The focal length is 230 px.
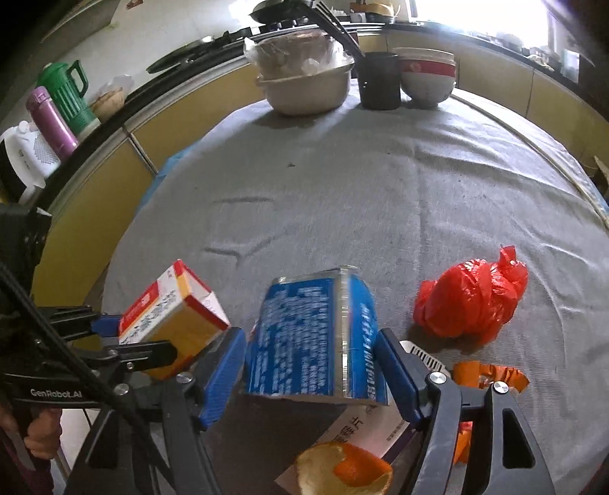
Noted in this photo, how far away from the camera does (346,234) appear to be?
0.195m

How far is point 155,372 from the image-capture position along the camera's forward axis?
0.456 ft

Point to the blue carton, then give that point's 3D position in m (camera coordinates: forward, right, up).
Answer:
(316, 335), at (0.104, 0.004, -0.031)

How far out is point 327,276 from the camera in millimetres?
127

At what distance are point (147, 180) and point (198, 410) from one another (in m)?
0.553

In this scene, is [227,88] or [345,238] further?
[227,88]

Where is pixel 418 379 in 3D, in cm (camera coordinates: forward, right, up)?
(7.3, 4.1, -4.1)

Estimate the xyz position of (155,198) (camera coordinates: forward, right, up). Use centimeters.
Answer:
(30.5, -24.4, 11.1)

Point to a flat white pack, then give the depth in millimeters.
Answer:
(381, 423), 106 millimeters

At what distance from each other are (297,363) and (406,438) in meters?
0.081

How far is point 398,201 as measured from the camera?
203mm

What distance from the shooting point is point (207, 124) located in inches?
18.51

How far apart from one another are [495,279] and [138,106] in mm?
623

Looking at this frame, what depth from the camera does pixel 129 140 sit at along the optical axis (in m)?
0.336

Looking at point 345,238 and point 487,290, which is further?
point 345,238

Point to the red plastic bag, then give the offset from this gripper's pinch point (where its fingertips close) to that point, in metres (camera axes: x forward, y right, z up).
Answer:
[472, 301], offset (-0.030, 0.085, 0.019)

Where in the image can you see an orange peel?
[343, 472]

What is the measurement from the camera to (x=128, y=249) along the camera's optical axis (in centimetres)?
25.9

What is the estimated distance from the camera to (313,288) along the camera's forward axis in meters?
0.124

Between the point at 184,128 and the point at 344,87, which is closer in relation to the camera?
the point at 344,87

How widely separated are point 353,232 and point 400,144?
15.7cm
